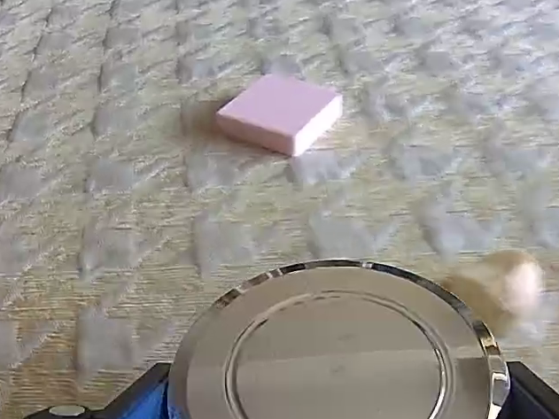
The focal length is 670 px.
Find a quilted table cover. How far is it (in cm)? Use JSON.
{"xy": [27, 212], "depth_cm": 25.4}
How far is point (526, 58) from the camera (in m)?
0.364
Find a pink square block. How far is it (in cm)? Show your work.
Position in the image: (283, 115)
Endpoints: (231, 100), (328, 127)
Size in the image = √((328 − 231)² + (127 − 100)²) = 101 px
Physical size ≈ 4.6 cm
Depth = focal length × physical size ÷ size in the image = 670 × 4.6 ÷ 101 = 30.5 cm
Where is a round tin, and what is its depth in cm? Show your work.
Position in the image: (337, 399)
Endpoints: (168, 390), (501, 416)
Size in the image = √((501 − 168)² + (416 − 390)²) = 334 px
Physical size ≈ 6.8 cm
Depth = focal length × physical size ÷ size in the image = 670 × 6.8 ÷ 334 = 13.6 cm
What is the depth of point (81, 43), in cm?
36.9
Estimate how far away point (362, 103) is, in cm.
32.1
